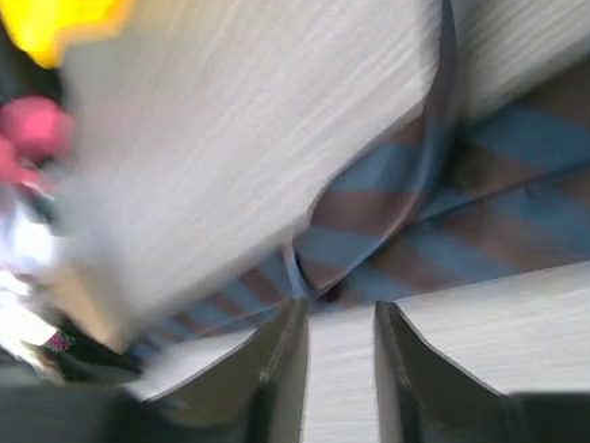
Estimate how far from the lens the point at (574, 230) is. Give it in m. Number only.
0.178
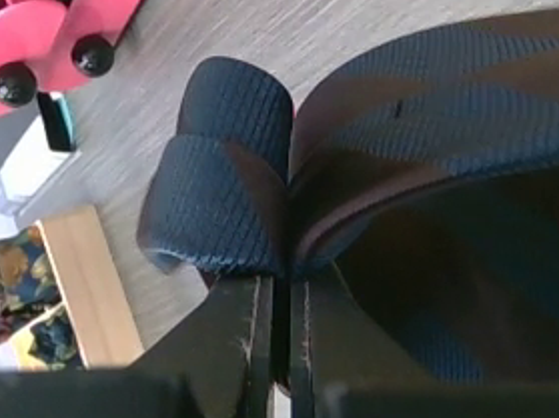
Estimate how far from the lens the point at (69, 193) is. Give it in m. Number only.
0.792
